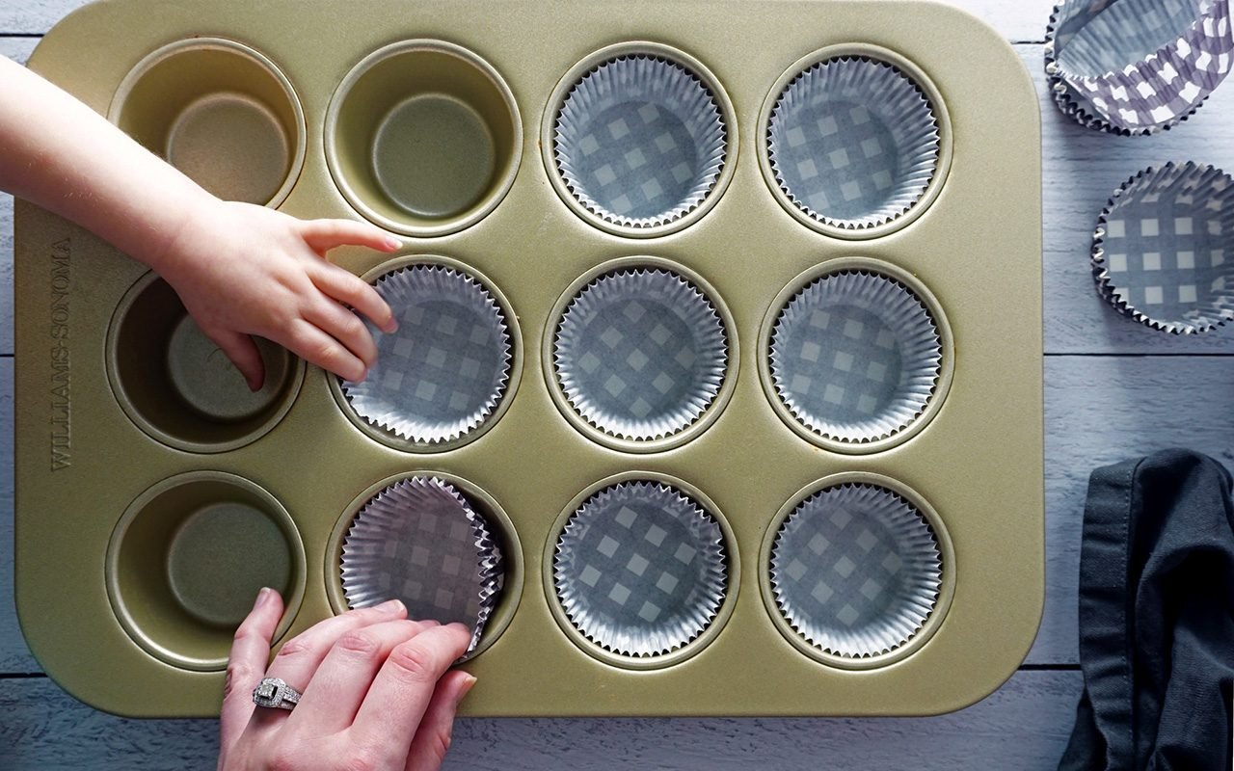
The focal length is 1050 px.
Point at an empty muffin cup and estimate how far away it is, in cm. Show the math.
Pixel: (201, 565)
Edge pixels: (124, 629), (276, 501)
Apparent size = sqrt((276 - 124)^2 + (629 - 501)^2) = 199 px
True size: about 7.1 cm
Depth = focal length * true size / apparent size = 1050 * 7.1 / 199 = 37.5 cm
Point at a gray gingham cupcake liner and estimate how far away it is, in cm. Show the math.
Pixel: (435, 357)
Edge pixels: (411, 440), (459, 272)
Apparent size = sqrt((459 - 411)^2 + (440 - 272)^2) = 175 px
True size: about 6.3 cm
Depth = focal length * true size / apparent size = 1050 * 6.3 / 175 = 37.8 cm
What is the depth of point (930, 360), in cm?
36.0
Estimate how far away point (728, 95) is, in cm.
35.2
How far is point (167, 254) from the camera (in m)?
0.334
